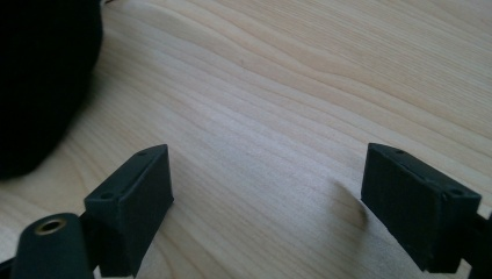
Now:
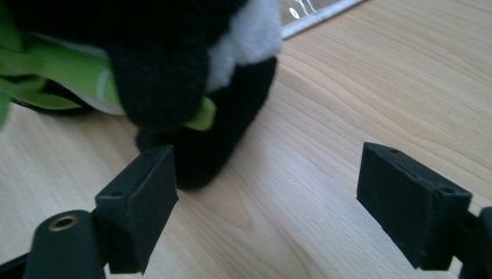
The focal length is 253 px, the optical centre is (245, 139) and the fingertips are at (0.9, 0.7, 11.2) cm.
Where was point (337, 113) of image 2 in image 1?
[223, 55]
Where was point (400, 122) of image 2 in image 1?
[300, 57]
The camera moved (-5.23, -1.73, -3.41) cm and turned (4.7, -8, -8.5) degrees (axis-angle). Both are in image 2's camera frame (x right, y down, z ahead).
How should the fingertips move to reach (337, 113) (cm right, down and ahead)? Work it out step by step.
Same point in image 1: (223, 55)
Lens distortion: small
With the camera's turn undone = (223, 55) rotated by (-4.7, 8, 8.5) degrees = (269, 78)
Disparity in x = 269 - 337 = -68 px
Pixels from centre = 269 - 245 = 24 px
Depth = (focal length × move right - pixels from centre × move ahead) / disparity = (253 × (-5.23) - 24 × (-3.41)) / (-68) = (-1323.19 - (-81.84)) / (-68) = -1241.35 / (-68) = 18.3 cm
Right of the camera = (x - centre x) × depth / focal length = (337 - 245) × 18.3 / 253 = 6.7 cm
Down from the camera = (y - centre y) × depth / focal length = (113 - 139) × 18.3 / 253 = -1.9 cm
Offset = (right, down, depth) - fingertips = (6.7, -1.9, 18.3) - (0.9, 0.7, 11.2) = (5.8, -2.6, 7.1) cm
Between the fingers? no
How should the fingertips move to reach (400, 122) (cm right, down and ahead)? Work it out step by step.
Same point in image 1: (300, 57)
Lens distortion: small
With the camera's turn undone = (300, 57) rotated by (-4.7, 8, 8.5) degrees = (347, 88)
Disparity in x = 347 - 400 = -53 px
Pixels from centre = 347 - 245 = 102 px
Depth = (focal length × move right - pixels from centre × move ahead) / disparity = (253 × (-5.23) - 102 × (-3.41)) / (-53) = (-1323.19 - (-347.82)) / (-53) = -975.37 / (-53) = 18.4 cm
Right of the camera = (x - centre x) × depth / focal length = (400 - 245) × 18.4 / 253 = 11.3 cm
Down from the camera = (y - centre y) × depth / focal length = (122 - 139) × 18.4 / 253 = -1.2 cm
Offset = (right, down, depth) - fingertips = (11.3, -1.2, 18.4) - (0.9, 0.7, 11.2) = (10.4, -1.9, 7.2) cm
Between the fingers? no
